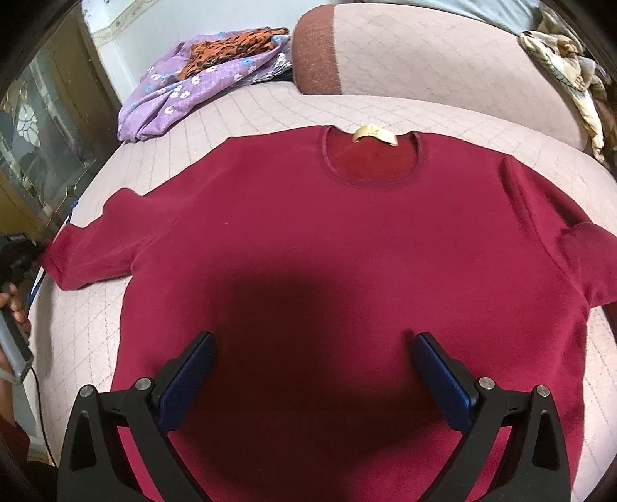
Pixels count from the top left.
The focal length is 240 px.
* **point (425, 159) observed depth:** 19.1 centimetres
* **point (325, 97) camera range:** 34.2 centimetres
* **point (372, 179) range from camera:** 18.7 centimetres
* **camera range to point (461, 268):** 13.2 centimetres
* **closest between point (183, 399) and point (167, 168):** point (183, 399)
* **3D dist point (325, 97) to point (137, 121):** 41.6 centimetres
